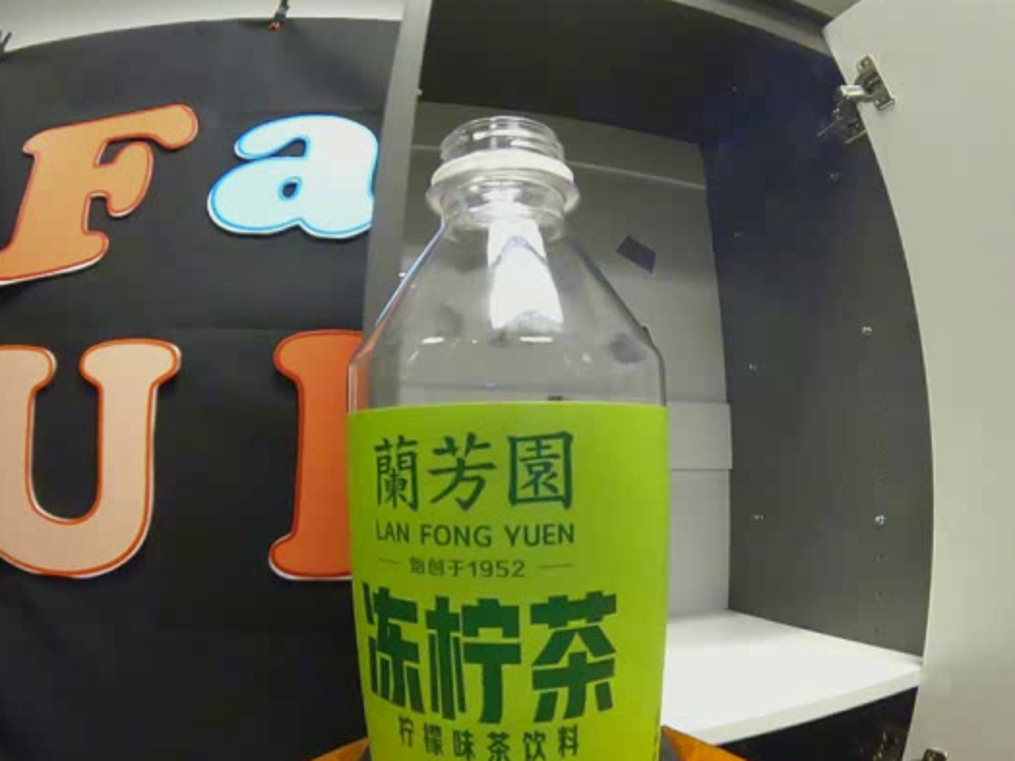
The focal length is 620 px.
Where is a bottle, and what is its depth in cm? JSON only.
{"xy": [504, 378], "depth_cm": 9.3}
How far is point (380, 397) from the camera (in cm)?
9.8
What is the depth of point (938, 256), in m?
0.321
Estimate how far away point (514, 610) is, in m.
0.090
